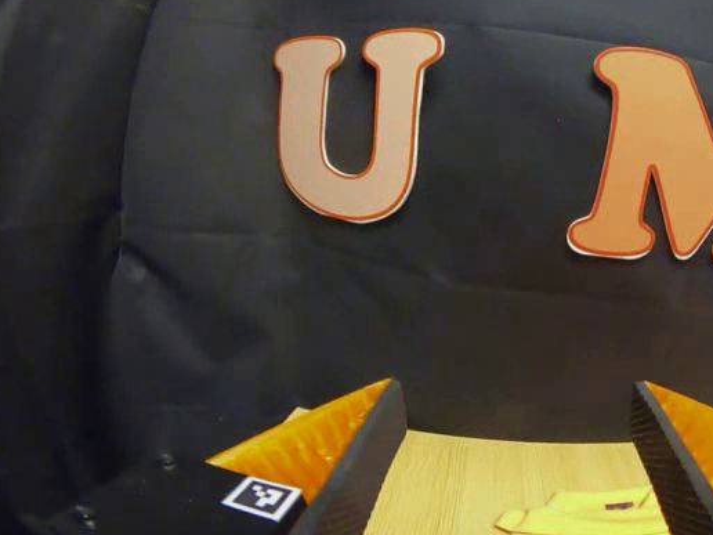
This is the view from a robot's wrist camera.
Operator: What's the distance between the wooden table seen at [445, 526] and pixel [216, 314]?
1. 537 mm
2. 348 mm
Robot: 1. 537 mm
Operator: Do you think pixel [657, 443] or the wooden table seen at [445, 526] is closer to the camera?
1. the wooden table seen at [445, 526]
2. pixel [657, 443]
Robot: 2. pixel [657, 443]
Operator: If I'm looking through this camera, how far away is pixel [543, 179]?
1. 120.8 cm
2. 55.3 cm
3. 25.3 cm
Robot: 2. 55.3 cm
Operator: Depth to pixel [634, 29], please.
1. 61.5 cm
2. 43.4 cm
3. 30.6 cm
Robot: 2. 43.4 cm
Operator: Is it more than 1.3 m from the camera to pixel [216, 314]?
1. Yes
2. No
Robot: 2. No
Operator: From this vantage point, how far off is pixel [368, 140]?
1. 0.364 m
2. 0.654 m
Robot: 2. 0.654 m
